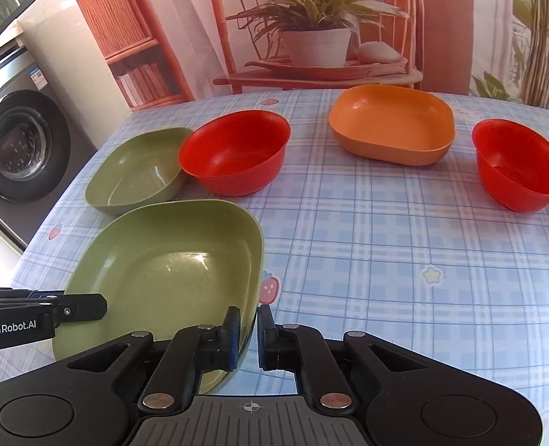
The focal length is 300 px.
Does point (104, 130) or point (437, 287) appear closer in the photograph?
point (437, 287)

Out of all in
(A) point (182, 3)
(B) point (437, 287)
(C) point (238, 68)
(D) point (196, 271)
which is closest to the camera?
(D) point (196, 271)

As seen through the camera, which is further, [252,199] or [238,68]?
[238,68]

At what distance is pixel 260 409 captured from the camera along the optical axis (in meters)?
0.05

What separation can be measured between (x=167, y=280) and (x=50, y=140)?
133.1cm

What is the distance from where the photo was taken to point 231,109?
45.6 centimetres

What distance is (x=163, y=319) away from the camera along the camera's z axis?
16.3cm

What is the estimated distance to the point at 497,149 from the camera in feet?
0.85

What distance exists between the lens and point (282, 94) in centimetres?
45.9

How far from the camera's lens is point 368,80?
1.841 feet

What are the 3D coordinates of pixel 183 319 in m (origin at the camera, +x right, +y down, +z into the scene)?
(-0.052, 0.055, 0.162)

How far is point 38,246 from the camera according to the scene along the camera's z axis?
335 millimetres

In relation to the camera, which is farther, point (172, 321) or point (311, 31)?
point (311, 31)

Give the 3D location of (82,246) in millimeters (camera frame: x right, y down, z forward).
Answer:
(-234, 26, 314)

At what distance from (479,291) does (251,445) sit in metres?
0.23

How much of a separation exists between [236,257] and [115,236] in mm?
91

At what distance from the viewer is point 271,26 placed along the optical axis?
51.4 cm

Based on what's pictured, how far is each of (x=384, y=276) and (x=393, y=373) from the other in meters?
0.17

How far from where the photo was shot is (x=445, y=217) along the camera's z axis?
246 millimetres

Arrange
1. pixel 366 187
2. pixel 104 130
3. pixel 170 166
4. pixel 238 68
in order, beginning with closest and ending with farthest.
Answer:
1. pixel 366 187
2. pixel 170 166
3. pixel 238 68
4. pixel 104 130

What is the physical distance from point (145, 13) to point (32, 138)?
954 millimetres

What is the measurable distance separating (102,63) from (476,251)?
4.267ft

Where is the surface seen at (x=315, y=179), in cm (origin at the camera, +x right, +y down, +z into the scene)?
(4.3, -4.5, 30.9)
